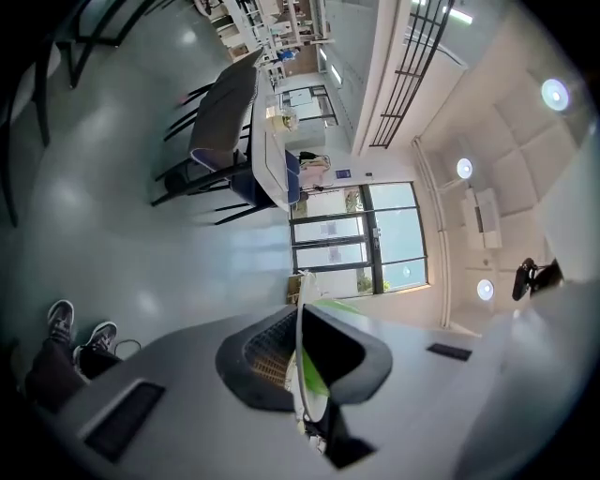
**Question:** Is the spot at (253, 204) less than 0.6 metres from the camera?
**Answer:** no

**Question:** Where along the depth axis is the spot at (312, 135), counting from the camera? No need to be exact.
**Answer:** 4.0 metres

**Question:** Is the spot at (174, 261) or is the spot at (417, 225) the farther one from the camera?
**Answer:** the spot at (417, 225)

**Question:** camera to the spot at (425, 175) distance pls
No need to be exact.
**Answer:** 3.5 metres

